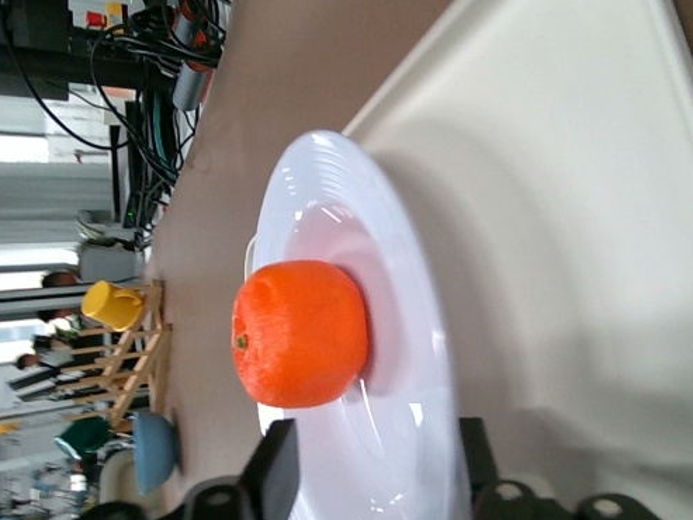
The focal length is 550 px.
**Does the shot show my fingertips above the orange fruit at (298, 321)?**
No.

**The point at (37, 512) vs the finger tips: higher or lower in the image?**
In the image, the point at (37, 512) appears lower than the finger tips.

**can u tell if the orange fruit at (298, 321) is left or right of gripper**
Should be left.

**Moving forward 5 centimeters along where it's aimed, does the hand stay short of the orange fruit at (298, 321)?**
Yes.

